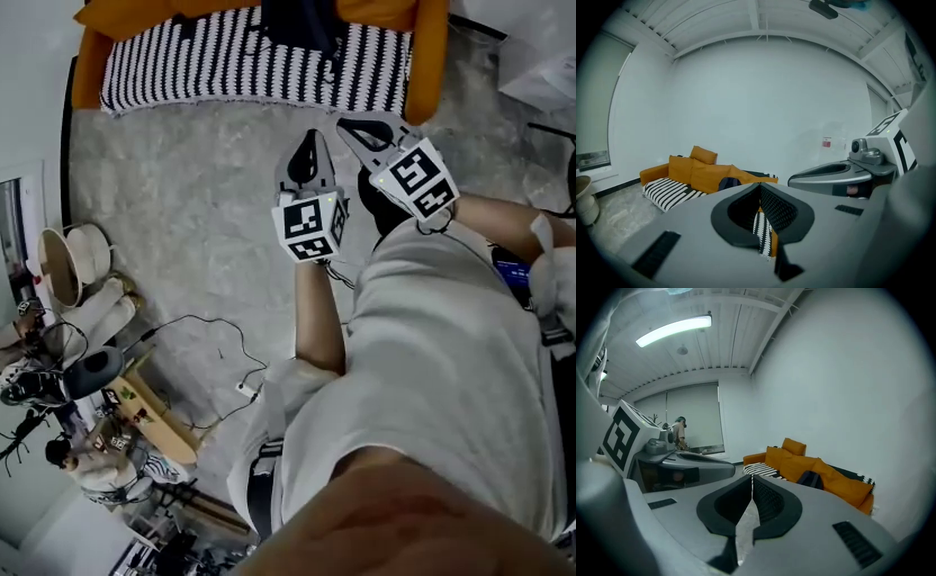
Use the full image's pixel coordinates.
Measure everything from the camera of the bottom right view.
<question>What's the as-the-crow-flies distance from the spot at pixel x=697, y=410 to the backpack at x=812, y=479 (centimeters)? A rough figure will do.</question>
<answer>about 273 cm</answer>
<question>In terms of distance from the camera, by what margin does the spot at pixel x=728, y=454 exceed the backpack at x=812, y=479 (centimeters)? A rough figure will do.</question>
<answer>about 158 cm</answer>
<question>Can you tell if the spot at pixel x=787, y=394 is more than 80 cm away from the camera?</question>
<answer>yes</answer>
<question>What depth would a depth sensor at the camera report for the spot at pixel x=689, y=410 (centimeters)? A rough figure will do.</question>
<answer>about 198 cm</answer>
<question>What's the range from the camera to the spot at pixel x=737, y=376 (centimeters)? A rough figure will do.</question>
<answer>about 212 cm</answer>
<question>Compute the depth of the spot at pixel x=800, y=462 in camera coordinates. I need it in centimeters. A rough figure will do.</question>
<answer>about 80 cm</answer>
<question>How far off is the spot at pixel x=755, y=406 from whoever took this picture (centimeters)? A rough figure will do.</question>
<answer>about 224 cm</answer>
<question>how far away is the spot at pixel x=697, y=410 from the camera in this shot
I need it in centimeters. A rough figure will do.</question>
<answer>about 204 cm</answer>
